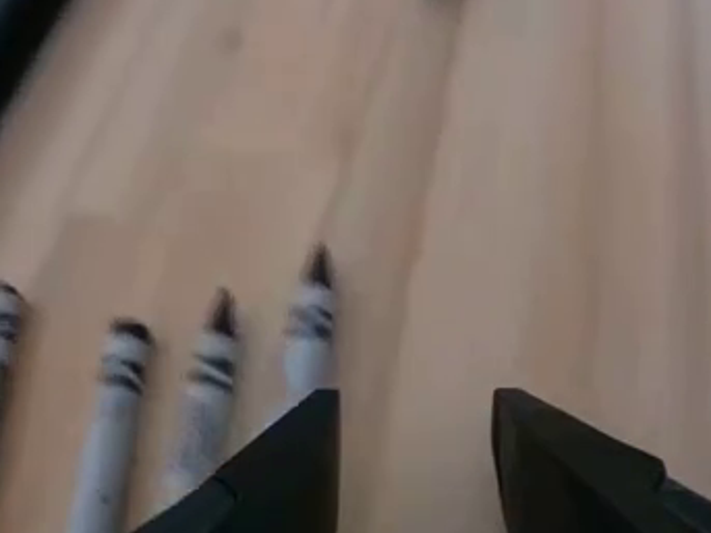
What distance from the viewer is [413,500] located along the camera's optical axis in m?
0.116

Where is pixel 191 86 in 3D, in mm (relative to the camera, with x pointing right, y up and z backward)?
(-45, 49, -187)

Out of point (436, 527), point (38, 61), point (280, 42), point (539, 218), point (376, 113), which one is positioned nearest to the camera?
point (436, 527)

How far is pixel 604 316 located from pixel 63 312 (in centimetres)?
11.9

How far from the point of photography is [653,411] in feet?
0.374

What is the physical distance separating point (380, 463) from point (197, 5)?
0.497ft

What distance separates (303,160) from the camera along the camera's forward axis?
16.4 centimetres

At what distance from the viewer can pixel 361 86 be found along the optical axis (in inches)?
6.78

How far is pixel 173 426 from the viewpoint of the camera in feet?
0.441

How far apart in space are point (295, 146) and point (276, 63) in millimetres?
32

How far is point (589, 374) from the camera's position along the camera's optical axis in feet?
0.395

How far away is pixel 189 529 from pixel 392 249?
0.301 ft

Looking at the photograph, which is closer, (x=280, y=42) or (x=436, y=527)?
(x=436, y=527)

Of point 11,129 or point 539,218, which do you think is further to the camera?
point 11,129

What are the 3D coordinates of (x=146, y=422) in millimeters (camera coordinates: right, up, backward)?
(-43, -32, -137)

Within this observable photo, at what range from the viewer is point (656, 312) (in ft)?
0.405

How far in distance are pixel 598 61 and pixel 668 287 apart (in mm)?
61

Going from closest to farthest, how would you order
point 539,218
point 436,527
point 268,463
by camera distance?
1. point 268,463
2. point 436,527
3. point 539,218

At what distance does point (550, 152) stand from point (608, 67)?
0.028 metres

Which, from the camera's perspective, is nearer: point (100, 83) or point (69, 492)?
point (69, 492)

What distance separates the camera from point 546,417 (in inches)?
3.61

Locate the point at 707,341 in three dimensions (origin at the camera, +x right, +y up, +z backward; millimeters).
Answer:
(63, -13, -118)

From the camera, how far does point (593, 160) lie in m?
0.144
